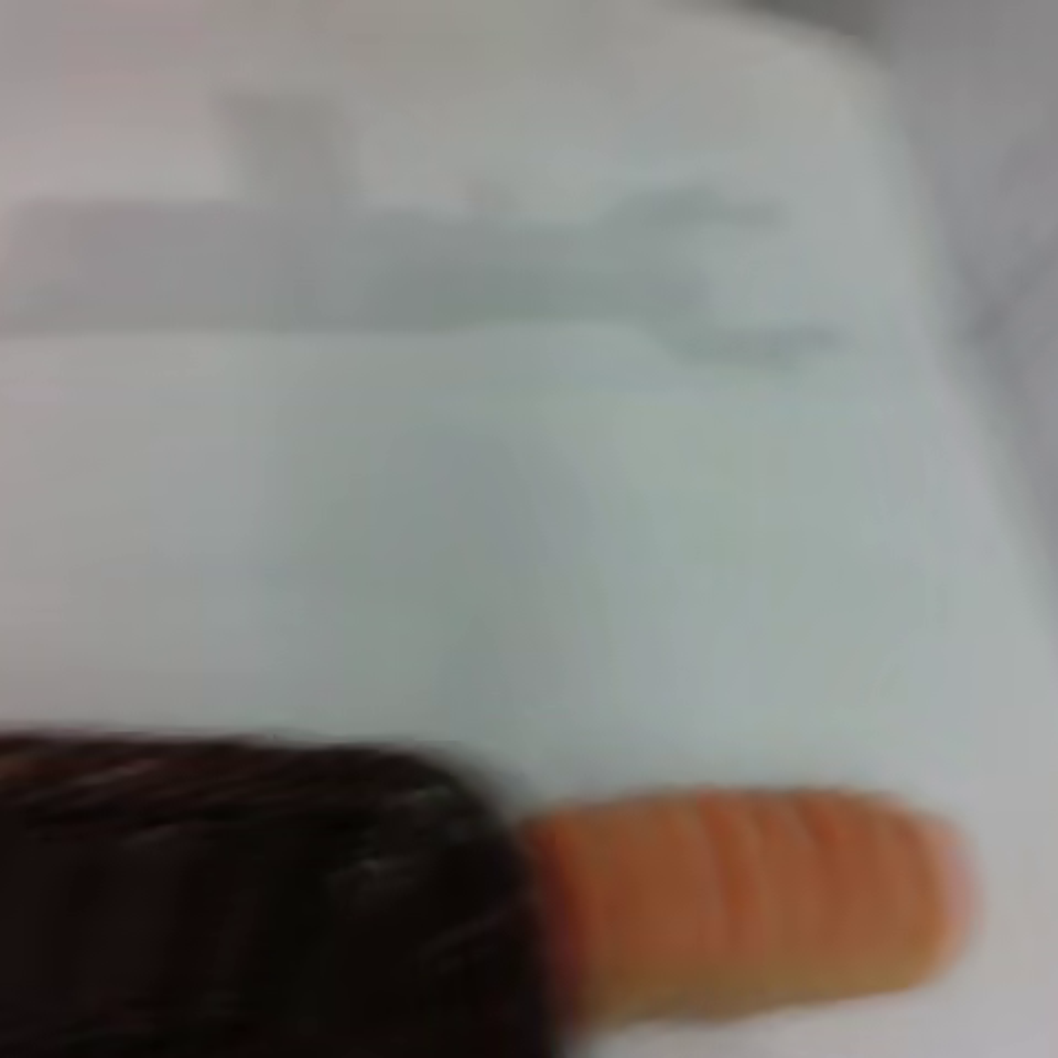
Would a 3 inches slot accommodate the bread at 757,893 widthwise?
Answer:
Yes
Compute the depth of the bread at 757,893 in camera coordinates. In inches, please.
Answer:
13.8 inches
